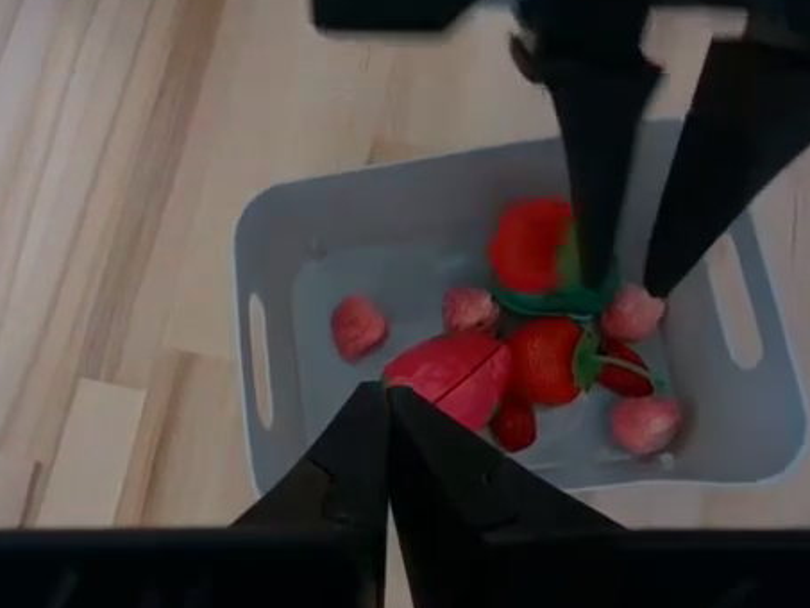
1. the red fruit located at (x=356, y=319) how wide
2.7 cm
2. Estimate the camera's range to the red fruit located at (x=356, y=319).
29.0 cm
